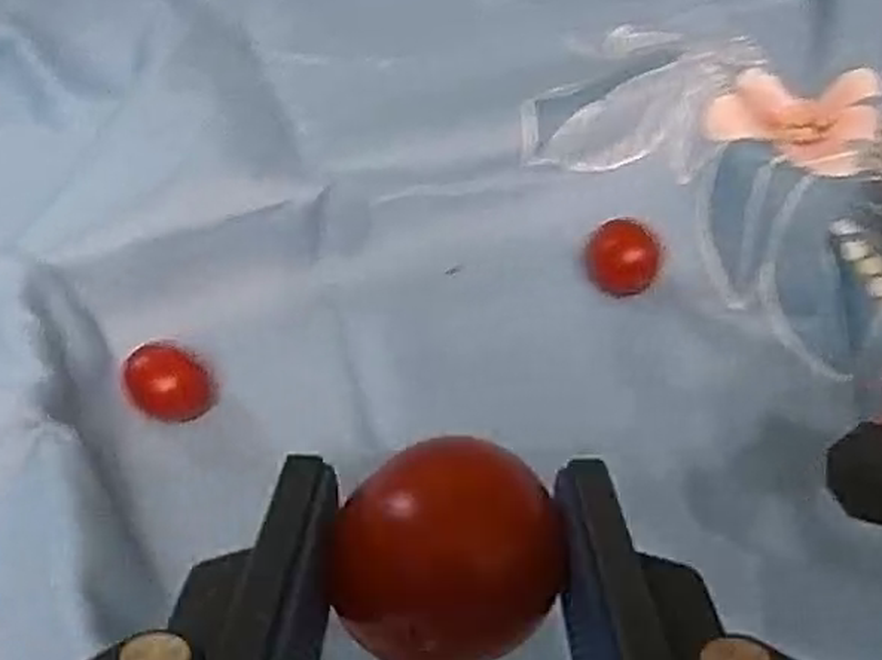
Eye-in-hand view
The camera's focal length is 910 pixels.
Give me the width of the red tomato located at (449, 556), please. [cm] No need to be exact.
3 centimetres.

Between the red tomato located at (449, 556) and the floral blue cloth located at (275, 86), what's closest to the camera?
The red tomato.

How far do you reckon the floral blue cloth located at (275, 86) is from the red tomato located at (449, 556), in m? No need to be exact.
0.33 metres.

